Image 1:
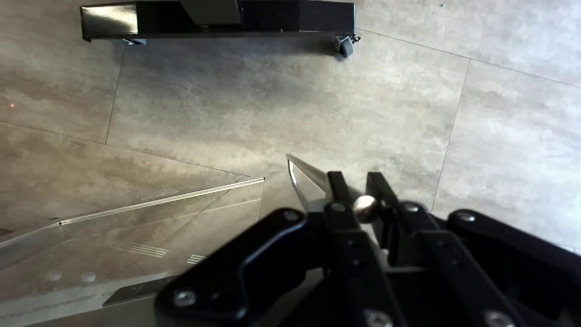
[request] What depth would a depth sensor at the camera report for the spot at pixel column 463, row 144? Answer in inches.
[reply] 37.1
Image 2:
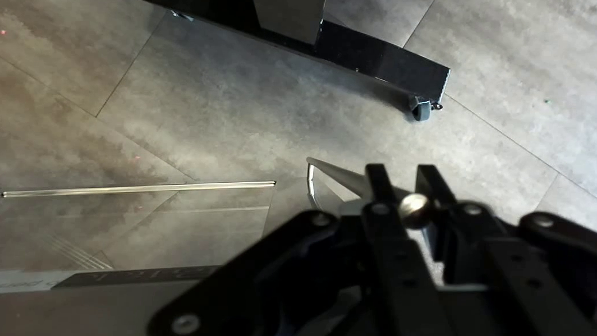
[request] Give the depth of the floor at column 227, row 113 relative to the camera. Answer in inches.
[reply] 35.6
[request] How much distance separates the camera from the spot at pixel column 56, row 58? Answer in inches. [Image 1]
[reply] 33.8
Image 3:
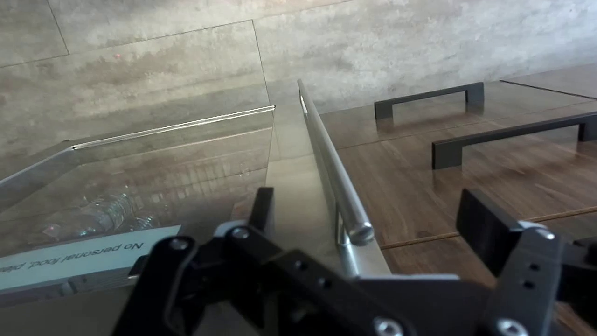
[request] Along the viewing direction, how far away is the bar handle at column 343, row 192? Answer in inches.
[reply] 7.9
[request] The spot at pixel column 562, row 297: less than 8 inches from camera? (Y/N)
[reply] Y
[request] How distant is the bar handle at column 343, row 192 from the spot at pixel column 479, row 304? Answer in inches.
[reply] 4.7
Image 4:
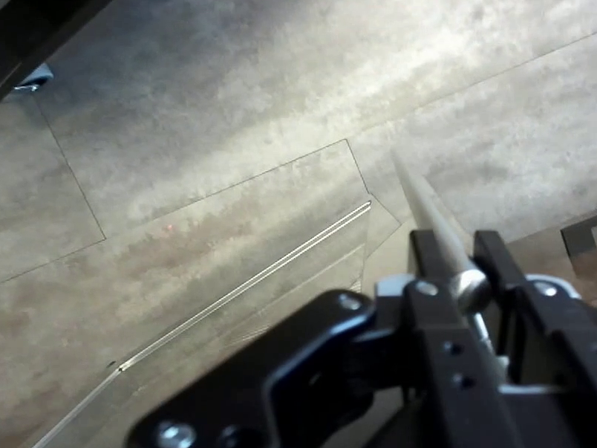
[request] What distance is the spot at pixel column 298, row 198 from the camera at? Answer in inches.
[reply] 36.8
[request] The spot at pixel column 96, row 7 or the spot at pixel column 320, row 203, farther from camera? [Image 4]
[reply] spot at pixel column 320, row 203
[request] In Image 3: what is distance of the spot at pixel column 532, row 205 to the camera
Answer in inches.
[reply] 12.7
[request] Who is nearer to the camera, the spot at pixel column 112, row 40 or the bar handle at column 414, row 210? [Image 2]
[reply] bar handle at column 414, row 210
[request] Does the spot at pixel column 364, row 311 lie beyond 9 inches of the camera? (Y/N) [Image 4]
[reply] N
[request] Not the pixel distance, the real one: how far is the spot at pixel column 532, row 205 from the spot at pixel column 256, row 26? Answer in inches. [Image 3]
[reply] 28.4
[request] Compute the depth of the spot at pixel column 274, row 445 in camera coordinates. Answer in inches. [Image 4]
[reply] 3.6
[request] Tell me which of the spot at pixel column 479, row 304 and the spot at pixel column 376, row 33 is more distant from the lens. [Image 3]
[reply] spot at pixel column 376, row 33
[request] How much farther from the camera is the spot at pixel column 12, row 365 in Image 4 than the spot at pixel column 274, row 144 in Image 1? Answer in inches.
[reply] 6.4
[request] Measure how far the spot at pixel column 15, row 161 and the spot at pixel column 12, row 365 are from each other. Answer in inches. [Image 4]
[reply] 15.0
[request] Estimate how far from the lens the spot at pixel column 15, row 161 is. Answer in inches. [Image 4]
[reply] 39.0
